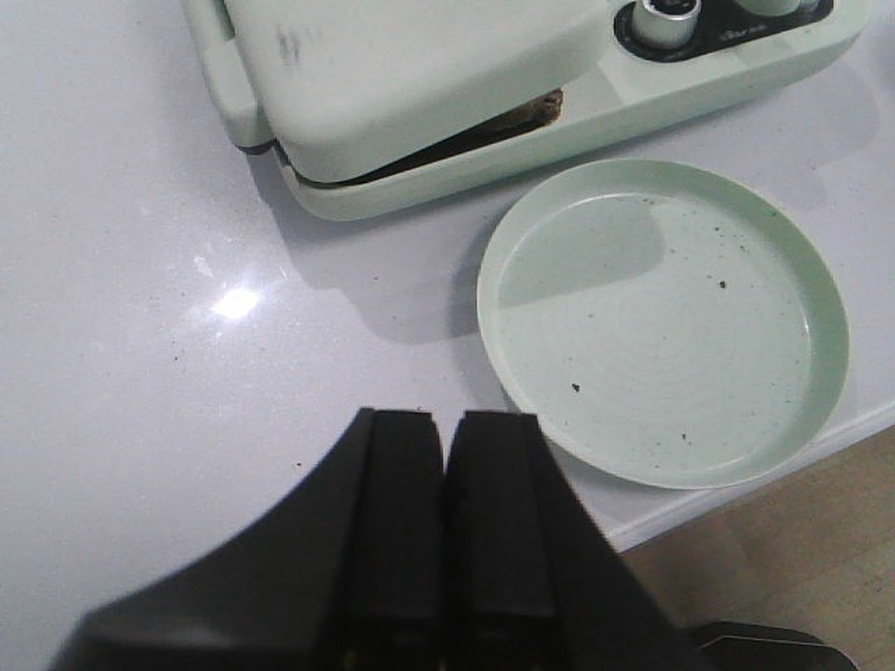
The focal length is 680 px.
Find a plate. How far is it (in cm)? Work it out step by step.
Location: (663, 318)
Edges: (483, 263), (842, 383)
Size in pixels = √((842 - 483)² + (383 - 263)²) = 379 px
True size ≈ 18.3 cm
Depth = focal length · true size / size in pixels = 680 · 18.3 / 379 = 32.8 cm
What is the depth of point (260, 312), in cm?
36.3
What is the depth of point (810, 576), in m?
0.997
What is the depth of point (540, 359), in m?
0.348
